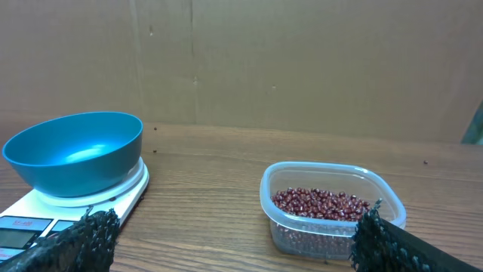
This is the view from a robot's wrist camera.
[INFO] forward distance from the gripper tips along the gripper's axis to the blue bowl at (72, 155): 272 mm.
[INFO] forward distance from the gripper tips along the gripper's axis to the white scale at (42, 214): 167 mm.
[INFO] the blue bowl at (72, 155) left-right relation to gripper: Left.
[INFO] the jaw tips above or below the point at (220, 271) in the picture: Above.
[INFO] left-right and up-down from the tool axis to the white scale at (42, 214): Left 253 mm, down 150 mm.
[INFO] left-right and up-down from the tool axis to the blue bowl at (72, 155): Left 273 mm, down 123 mm.
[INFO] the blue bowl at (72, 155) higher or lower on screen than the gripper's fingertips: Higher.
